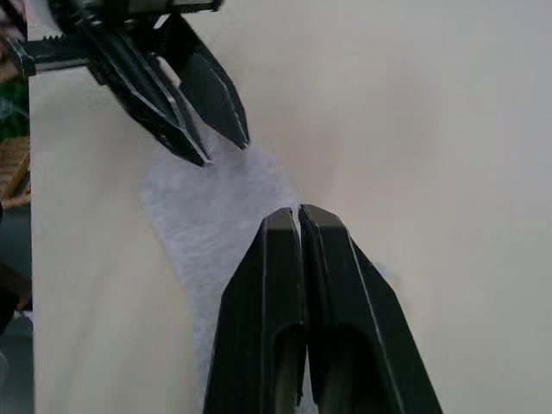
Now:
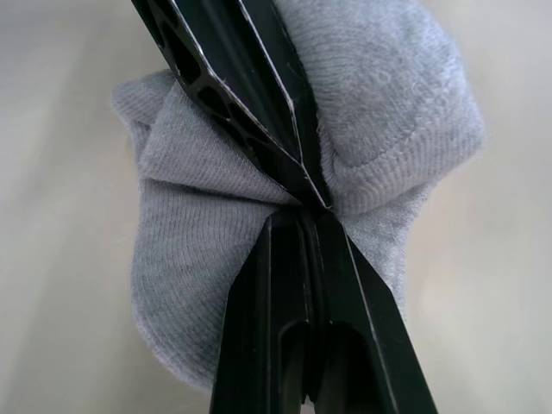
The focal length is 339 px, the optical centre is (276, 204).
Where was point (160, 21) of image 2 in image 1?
moved
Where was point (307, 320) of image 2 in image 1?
on the gripper
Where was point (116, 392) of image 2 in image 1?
out of view
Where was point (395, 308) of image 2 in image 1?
on the gripper
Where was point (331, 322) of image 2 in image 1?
on the gripper
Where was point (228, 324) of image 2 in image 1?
on the gripper
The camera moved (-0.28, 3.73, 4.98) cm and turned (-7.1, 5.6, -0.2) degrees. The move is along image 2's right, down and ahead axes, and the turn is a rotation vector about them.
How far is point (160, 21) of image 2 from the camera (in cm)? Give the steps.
In image 1: it moved, so can't triangulate
Depth ≈ 6.9 cm
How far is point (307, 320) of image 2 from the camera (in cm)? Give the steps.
In image 1: it moves with the camera, so can't triangulate
Depth ≈ 5.5 cm
